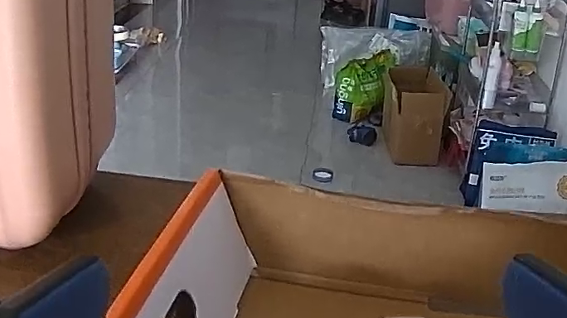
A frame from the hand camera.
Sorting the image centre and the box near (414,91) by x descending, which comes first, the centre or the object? the object
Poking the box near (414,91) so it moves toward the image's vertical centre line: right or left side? right
